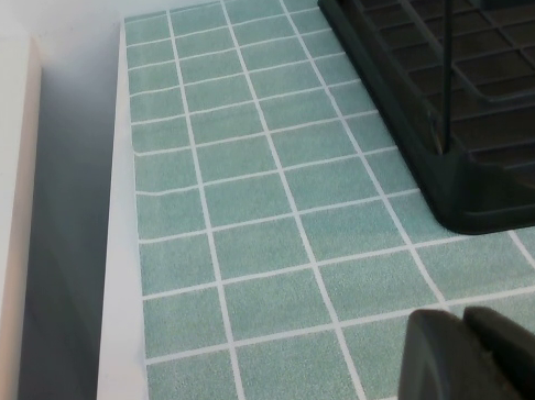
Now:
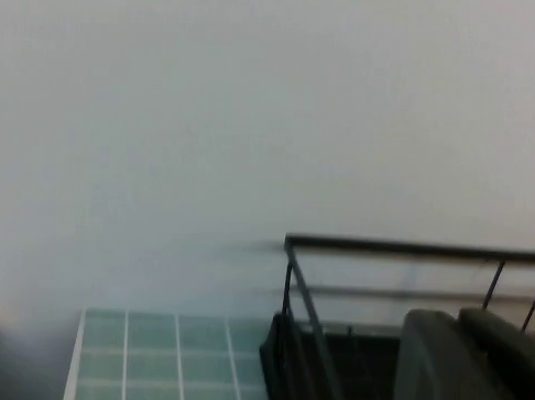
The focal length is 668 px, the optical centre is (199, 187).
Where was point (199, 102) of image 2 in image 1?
out of view
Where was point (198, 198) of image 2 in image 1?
out of view
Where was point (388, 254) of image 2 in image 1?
out of view
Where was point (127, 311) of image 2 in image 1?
[167, 9]
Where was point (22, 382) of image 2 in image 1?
[85, 122]
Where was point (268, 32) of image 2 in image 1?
out of view
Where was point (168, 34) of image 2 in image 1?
out of view
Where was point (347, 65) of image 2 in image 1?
out of view
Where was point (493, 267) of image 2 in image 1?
out of view
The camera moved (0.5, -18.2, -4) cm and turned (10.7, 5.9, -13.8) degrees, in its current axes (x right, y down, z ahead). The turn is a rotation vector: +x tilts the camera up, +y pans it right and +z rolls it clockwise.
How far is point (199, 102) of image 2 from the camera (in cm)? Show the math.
In image 1: out of view, so can't triangulate
Depth by eye ≈ 56.0 cm
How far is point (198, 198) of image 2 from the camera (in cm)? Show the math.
In image 1: out of view, so can't triangulate
Depth by eye ≈ 60.5 cm
